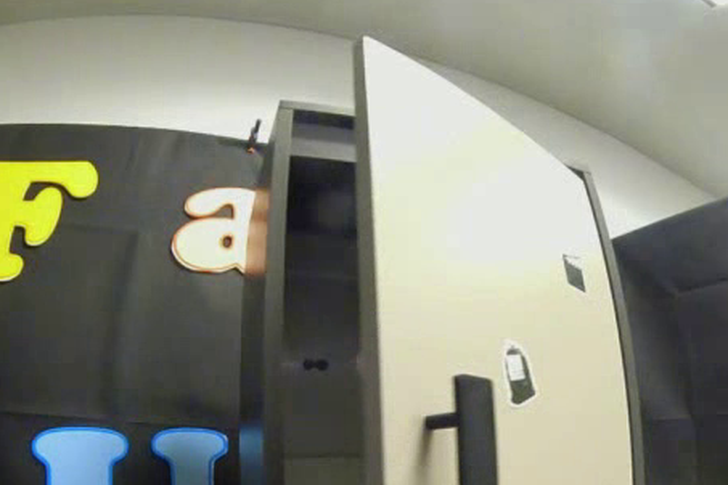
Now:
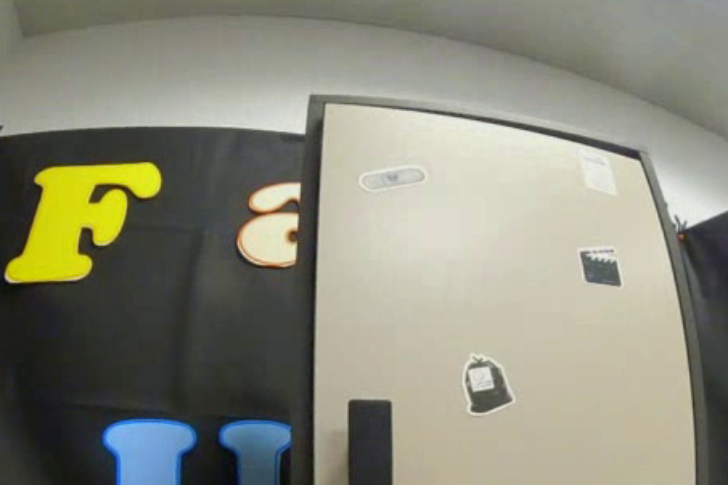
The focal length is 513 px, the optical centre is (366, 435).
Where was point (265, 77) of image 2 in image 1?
[207, 79]
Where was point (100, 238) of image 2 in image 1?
[33, 237]
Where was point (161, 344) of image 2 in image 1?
[92, 349]
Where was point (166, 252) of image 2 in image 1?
[99, 254]
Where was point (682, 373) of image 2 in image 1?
[621, 380]
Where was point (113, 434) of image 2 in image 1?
[43, 442]
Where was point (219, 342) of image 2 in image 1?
[151, 348]
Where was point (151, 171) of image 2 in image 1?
[88, 169]
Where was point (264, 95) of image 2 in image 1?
[205, 97]
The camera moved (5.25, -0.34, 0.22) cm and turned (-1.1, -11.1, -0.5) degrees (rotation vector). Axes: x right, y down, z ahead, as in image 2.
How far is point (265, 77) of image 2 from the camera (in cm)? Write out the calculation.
Same point in image 1: (207, 79)
Lens distortion: too large to triangulate
Depth by eye ≈ 97.4 cm
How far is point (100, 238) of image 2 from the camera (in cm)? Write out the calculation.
Same point in image 1: (33, 237)
Lens distortion: too large to triangulate
Depth by eye ≈ 79.5 cm
